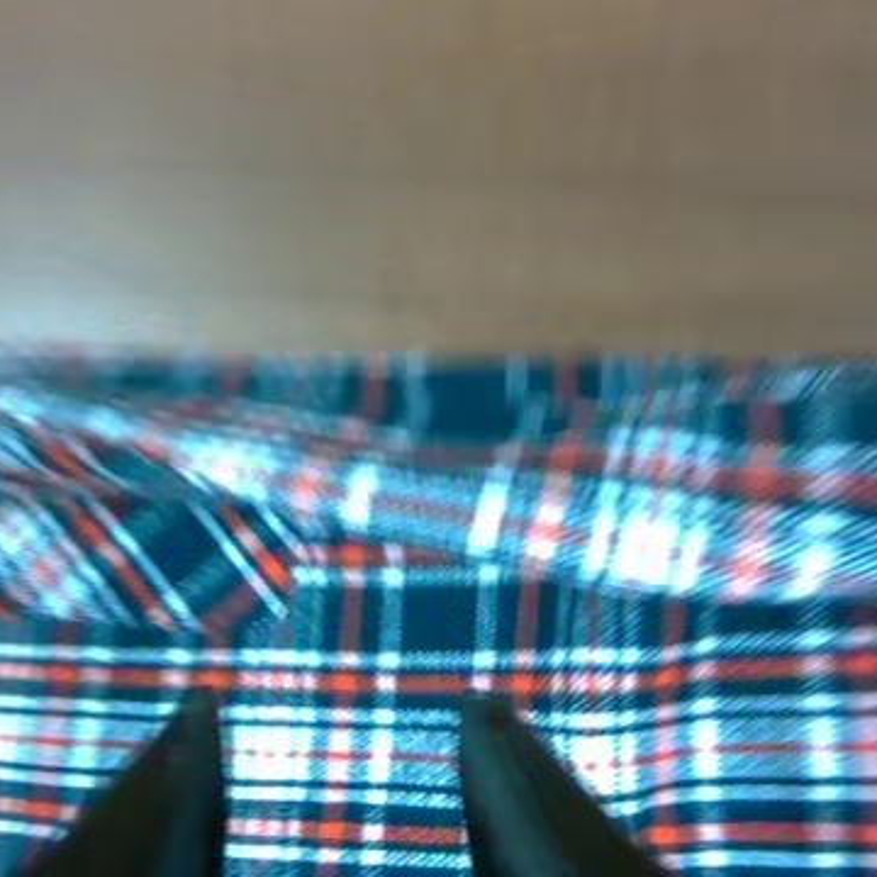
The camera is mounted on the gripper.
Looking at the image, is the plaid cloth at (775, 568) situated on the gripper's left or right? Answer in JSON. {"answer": "right"}
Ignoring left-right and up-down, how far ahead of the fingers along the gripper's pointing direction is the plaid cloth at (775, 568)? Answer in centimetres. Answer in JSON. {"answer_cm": 9.6}
